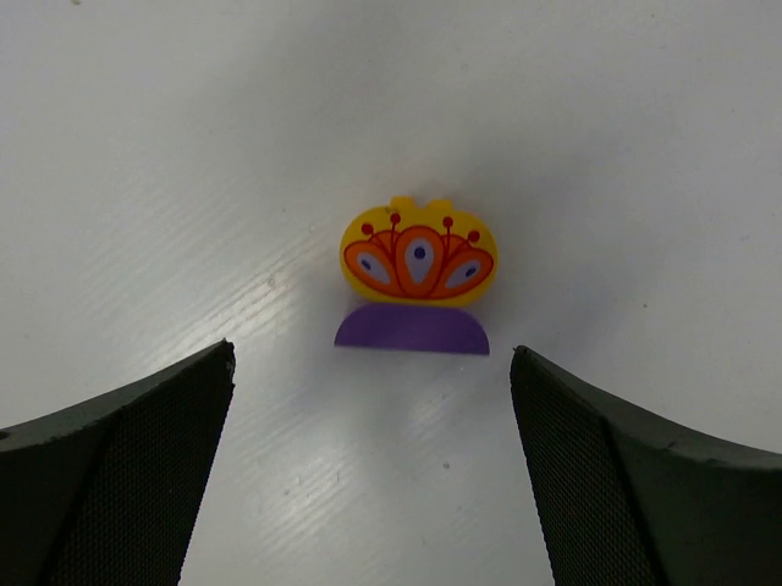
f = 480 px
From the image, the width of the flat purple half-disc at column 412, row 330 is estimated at 18 millimeters.
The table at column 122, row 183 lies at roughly 215 millimeters from the camera.
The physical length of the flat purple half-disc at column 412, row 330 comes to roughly 58 millimeters.
